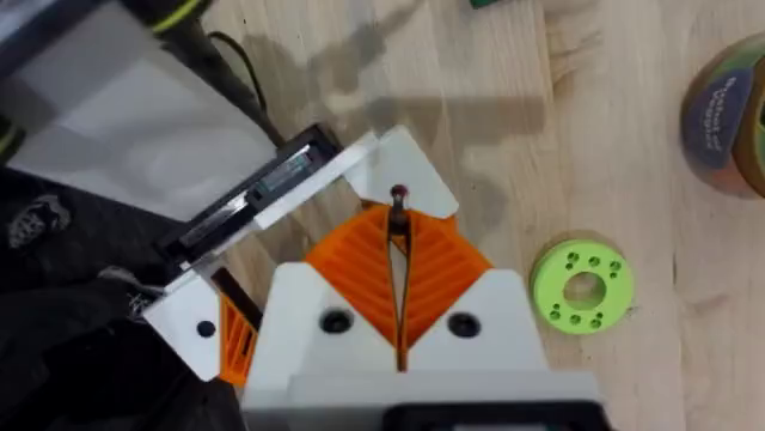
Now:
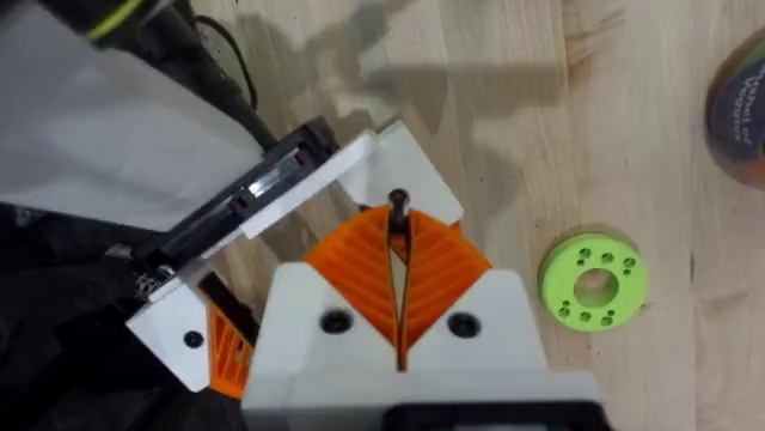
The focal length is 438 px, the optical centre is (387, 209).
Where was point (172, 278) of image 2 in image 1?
[187, 270]
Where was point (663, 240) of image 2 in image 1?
[647, 244]
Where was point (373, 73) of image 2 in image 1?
[371, 92]
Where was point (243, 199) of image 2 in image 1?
[258, 191]
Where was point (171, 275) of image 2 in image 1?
[186, 269]
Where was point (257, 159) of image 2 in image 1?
[272, 155]
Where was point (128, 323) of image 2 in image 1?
[144, 314]
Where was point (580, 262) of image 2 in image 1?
[568, 266]
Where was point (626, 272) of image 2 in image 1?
[613, 275]
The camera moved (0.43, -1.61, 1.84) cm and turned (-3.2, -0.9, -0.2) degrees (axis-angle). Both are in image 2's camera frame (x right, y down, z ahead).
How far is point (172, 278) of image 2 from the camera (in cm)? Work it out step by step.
In image 1: (187, 270)
Lens distortion: small
With the camera's turn undone = (187, 270) rotated by (3.2, 0.9, 0.2) degrees = (196, 244)
Parallax in y = 244 − 278 = -34 px
Pixels from centre = 244 − 209 = 35 px
Depth = (focal length × move down − pixels from centre × move ahead) ÷ parallax = (438 × (-1.61) − 35 × 1.84) ÷ (-34) = (-705.18 − 64.4) ÷ (-34) = -769.58 ÷ (-34) = 22.6 cm
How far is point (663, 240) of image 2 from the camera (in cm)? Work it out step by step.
In image 1: (647, 244)
Lens distortion: small
With the camera's turn undone = (647, 244) rotated by (3.2, 0.9, 0.2) degrees = (656, 221)
Parallax in y = 221 − 240 = -19 px
Pixels from centre = 221 − 209 = 12 px
Depth = (focal length × move down − pixels from centre × move ahead) ÷ parallax = (438 × (-1.61) − 12 × 1.84) ÷ (-19) = (-705.18 − 22.08) ÷ (-19) = -727.26 ÷ (-19) = 38.3 cm
